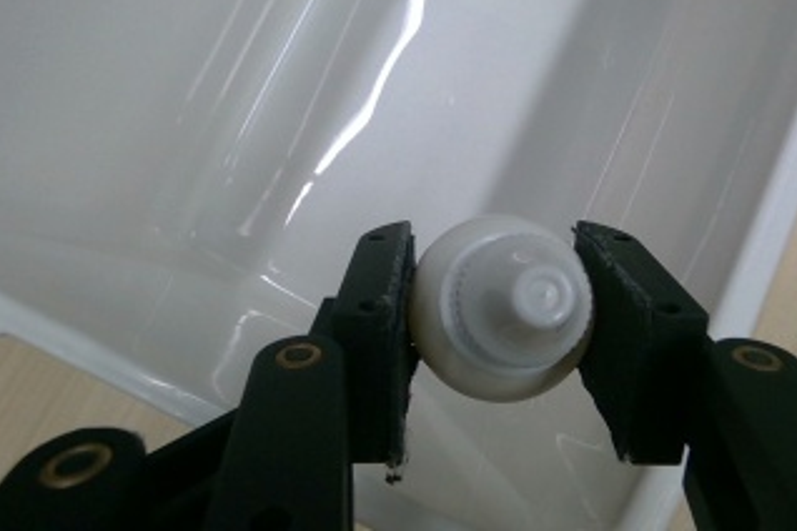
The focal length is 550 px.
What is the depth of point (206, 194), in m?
0.234
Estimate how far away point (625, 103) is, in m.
0.238
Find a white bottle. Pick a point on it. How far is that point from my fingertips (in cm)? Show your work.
Where the fingertips would meet: at (492, 266), depth ≈ 11.4 cm
White bottle: at (500, 319), depth ≈ 8.0 cm
Ahead = object depth − fingertip depth = 8.0 − 11.4 = -3.4 cm
Right of the fingertips ≈ -0.2 cm
Down from the fingertips ≈ 0.6 cm
Total distance = √(ahead² + right² + down²) = √((-3.4)² + (-0.2)² + 0.6²) = 3.5 cm
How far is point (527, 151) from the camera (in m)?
0.236
